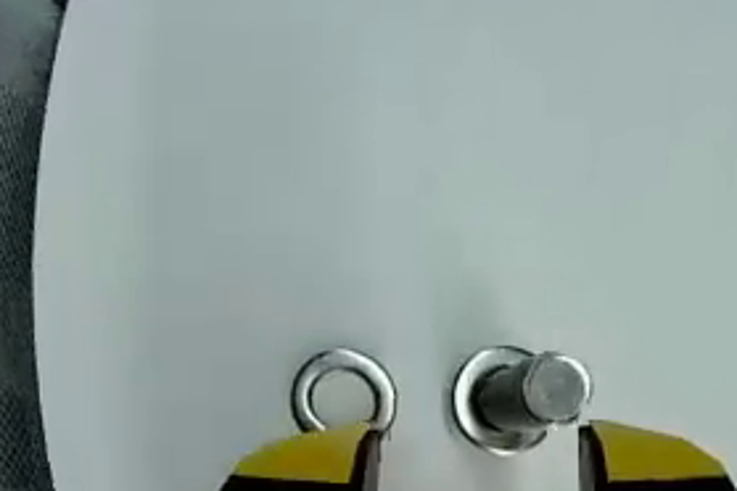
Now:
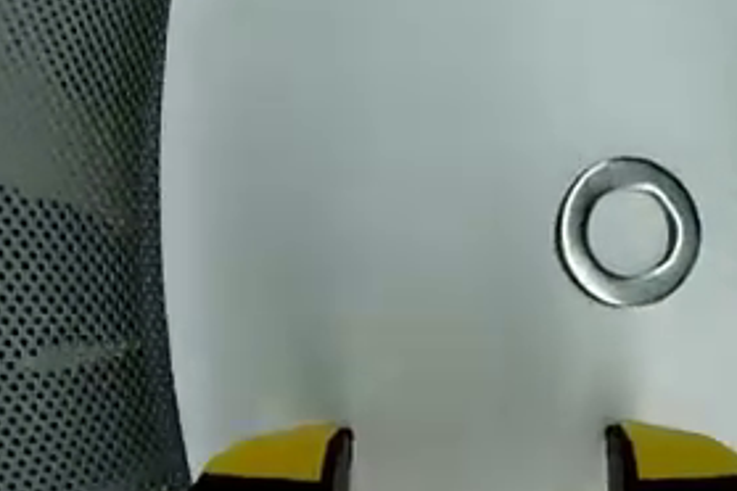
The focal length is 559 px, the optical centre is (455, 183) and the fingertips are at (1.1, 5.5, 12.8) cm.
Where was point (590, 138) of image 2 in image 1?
[313, 334]
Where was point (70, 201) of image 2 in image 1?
out of view
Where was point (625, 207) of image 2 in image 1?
[339, 382]
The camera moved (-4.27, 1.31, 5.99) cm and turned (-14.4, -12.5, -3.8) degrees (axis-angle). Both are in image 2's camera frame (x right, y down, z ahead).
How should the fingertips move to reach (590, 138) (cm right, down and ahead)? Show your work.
In image 1: (313, 334)
Lens distortion: too large to triangulate
Estimated depth ~ 13.5 cm
Right of the camera = (x - centre x) * depth / focal length = (590 - 455) * 13.5 / 559 = 3.3 cm
Down from the camera = (y - centre y) * depth / focal length = (138 - 183) * 13.5 / 559 = -1.1 cm
Offset = (right, down, depth) - fingertips = (3.3, -1.1, 13.5) - (1.1, 5.5, 12.8) = (2.2, -6.6, 0.7) cm
If I closed now, would that point be between the fingertips? no
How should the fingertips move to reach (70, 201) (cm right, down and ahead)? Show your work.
In image 1: out of view, so can't triangulate
Estimated depth ~ 14.0 cm
Right of the camera ~ -11.7 cm
Down from the camera ~ 0.6 cm
Offset = (right, down, depth) - fingertips = (-11.7, 0.6, 14.0) - (1.1, 5.5, 12.8) = (-12.8, -4.9, 1.2) cm
If I closed now, would that point be between the fingertips? no
